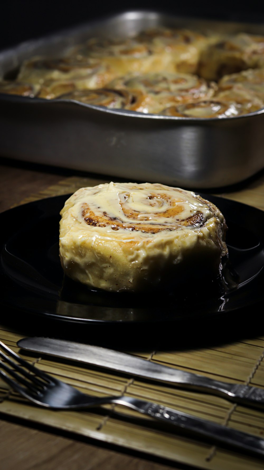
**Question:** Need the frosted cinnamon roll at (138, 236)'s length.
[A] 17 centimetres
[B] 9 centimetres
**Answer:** B

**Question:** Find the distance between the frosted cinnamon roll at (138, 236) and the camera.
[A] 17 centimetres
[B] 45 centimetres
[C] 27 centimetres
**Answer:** B

